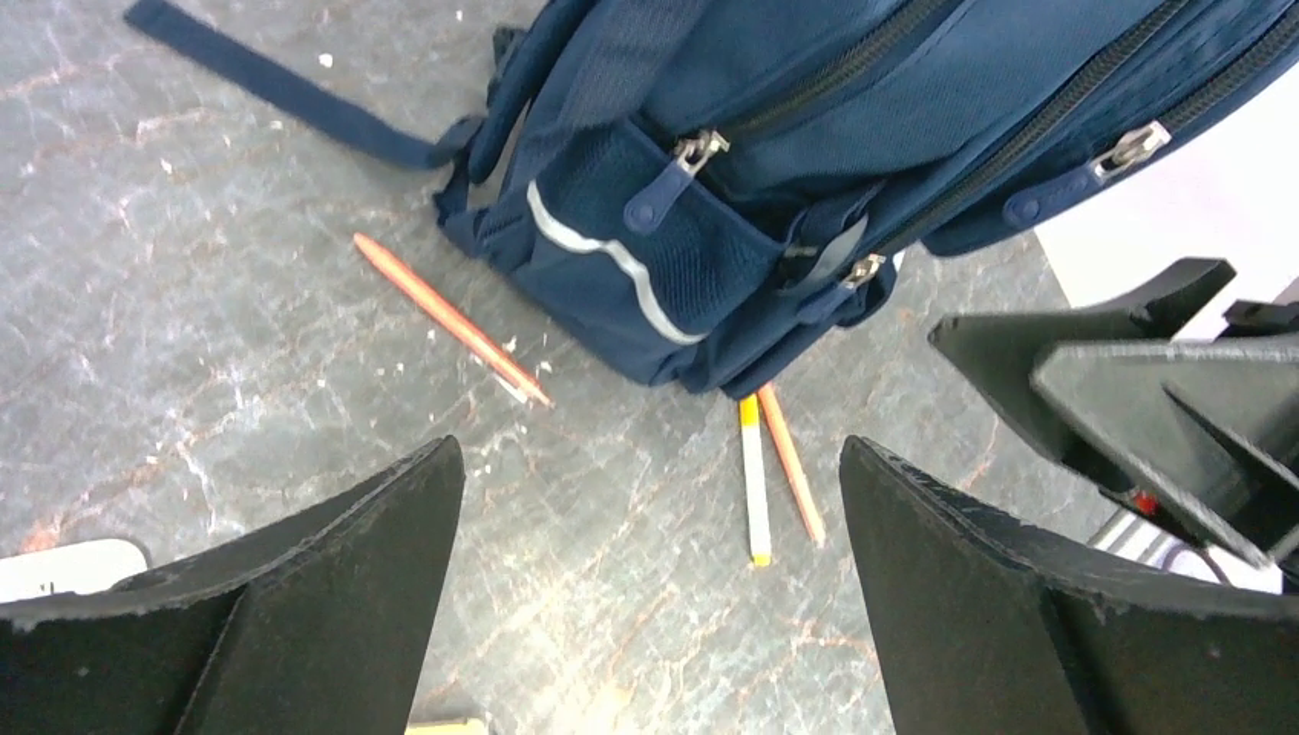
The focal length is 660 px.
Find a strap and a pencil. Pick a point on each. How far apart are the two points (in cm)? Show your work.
Strap: pixel (201, 39), depth ≈ 36.2 cm
Pencil: pixel (394, 268), depth ≈ 37.3 cm
Gap across the image ≈ 16.3 cm
Depth gap = 37.3 - 36.2 = 1.1 cm
Distance = √(gap across the image² + depth gap²) = √(16.3² + 1.1²) = 16.3 cm
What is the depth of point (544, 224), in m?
0.284
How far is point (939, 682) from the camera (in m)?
0.097
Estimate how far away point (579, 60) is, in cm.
20.5
